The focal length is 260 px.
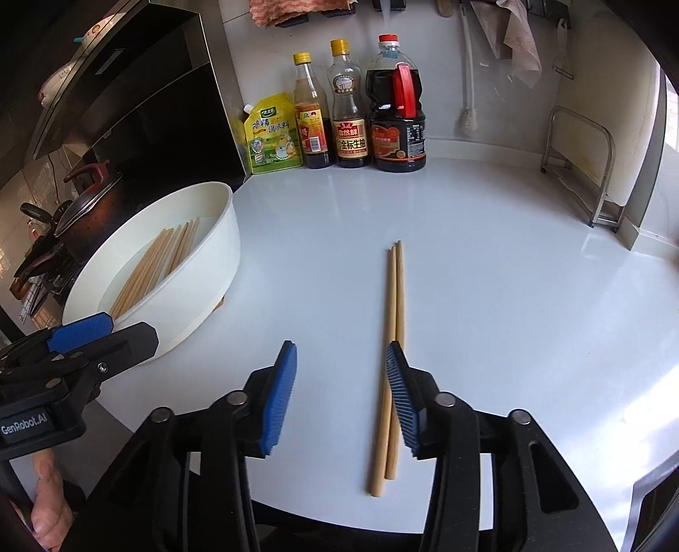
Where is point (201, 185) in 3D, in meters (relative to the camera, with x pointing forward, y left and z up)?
(0.331, 0.210, 0.157)

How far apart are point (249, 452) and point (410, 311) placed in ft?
0.62

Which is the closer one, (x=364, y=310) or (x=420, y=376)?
(x=420, y=376)

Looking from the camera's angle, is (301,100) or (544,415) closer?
(544,415)

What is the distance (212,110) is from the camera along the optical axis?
0.40m

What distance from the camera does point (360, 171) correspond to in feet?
1.48

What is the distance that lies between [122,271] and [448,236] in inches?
19.35

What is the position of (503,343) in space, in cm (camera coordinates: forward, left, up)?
(18.8, -13.8, -4.6)

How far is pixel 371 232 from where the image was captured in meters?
0.31

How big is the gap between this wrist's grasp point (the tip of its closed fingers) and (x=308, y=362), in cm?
8.7

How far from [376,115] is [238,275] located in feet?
1.14

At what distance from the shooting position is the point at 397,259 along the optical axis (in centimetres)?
26.9

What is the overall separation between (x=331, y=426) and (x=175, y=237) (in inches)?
14.15

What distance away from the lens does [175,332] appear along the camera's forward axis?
21.1 centimetres

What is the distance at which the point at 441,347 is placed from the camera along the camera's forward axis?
199 millimetres

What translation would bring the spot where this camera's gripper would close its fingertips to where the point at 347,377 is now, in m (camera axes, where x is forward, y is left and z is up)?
(0.065, -0.004, -0.031)

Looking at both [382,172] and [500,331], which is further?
[382,172]

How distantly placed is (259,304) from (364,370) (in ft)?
0.43

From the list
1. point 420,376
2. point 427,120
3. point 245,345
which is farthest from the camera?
point 427,120

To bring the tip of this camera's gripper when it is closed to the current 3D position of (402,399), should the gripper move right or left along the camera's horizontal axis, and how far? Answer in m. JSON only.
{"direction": "right", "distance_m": 0.022}

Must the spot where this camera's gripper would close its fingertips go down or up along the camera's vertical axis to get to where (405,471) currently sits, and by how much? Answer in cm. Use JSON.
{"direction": "down", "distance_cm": 8.3}

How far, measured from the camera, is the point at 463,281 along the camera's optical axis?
24.1 centimetres

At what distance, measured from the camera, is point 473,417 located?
6.6 cm

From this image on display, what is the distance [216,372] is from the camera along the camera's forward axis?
211mm

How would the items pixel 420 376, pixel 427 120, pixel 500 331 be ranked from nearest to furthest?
1. pixel 420 376
2. pixel 500 331
3. pixel 427 120

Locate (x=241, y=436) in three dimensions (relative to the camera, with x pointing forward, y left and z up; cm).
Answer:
(6.5, 2.9, -4.3)

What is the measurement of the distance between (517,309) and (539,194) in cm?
29.4
